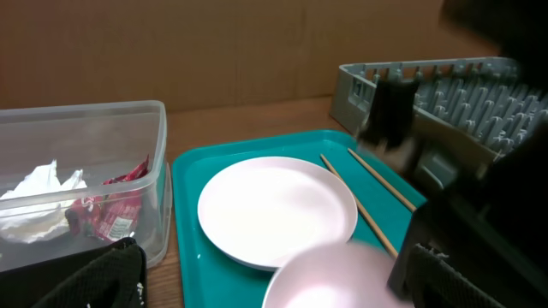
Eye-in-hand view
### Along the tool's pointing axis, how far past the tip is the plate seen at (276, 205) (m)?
0.215 m

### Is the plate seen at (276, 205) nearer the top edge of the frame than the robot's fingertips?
yes

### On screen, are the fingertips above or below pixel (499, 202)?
below

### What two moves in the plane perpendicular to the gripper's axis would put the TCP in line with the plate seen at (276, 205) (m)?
right: 0.003 m / down: 0.139 m

